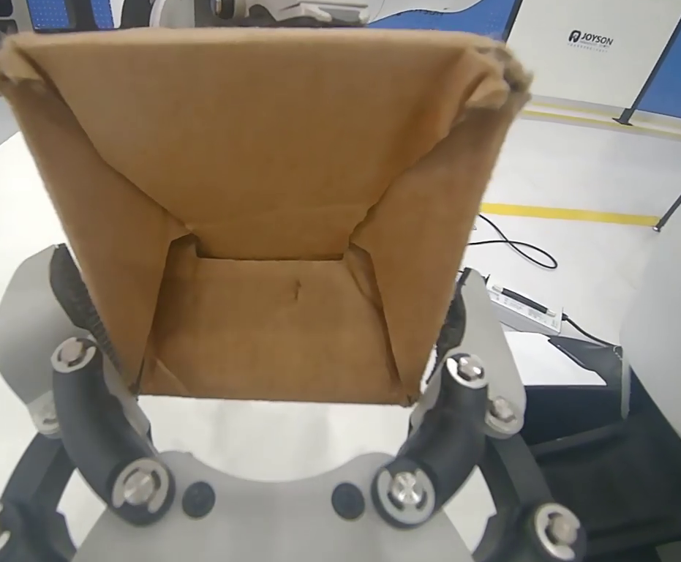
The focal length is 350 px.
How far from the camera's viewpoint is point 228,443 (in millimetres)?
246

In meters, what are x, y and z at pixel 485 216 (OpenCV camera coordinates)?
(0.685, -0.311, 1.777)

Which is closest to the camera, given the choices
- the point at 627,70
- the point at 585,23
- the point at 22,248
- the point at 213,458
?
the point at 213,458

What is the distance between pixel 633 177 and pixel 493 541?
10.132 feet

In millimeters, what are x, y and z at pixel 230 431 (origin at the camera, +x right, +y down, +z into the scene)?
(-80, 110, 252)

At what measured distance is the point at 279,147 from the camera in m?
0.06

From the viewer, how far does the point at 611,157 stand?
2.64m

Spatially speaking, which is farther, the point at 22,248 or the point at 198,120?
the point at 22,248

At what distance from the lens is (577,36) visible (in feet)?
9.17

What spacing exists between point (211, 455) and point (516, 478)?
0.22 meters

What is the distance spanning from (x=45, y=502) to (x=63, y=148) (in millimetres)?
72

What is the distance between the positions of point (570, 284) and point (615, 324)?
205mm

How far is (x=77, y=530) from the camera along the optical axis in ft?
0.61

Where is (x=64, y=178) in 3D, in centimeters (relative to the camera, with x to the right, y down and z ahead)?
(-4.9, -1.8, 5.4)

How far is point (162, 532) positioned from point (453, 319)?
8.8cm

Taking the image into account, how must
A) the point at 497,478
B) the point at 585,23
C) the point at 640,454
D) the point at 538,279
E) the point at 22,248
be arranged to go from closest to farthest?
the point at 497,478 → the point at 22,248 → the point at 640,454 → the point at 538,279 → the point at 585,23

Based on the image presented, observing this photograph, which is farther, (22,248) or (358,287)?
(22,248)

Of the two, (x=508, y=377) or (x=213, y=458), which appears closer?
(x=508, y=377)

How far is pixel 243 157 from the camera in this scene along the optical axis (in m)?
0.06

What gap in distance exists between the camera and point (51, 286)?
0.07 metres

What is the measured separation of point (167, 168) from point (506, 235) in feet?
5.93

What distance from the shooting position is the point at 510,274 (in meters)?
1.48

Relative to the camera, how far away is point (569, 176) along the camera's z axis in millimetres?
2271
